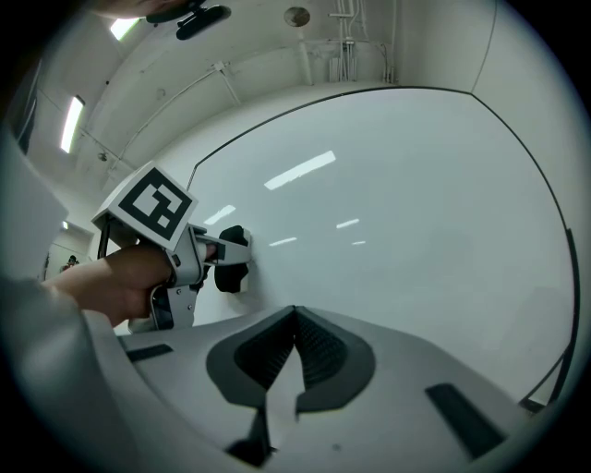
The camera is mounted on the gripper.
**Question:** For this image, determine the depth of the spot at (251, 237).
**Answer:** About 25.3cm.

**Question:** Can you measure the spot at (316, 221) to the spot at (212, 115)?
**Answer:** Estimated: 208.2cm.

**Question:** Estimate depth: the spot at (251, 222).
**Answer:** Its depth is about 26.5cm.

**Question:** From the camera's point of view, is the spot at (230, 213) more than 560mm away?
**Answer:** no

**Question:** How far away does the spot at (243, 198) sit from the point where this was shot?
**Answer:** 29.7cm or so.

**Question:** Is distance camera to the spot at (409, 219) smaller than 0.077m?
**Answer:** no

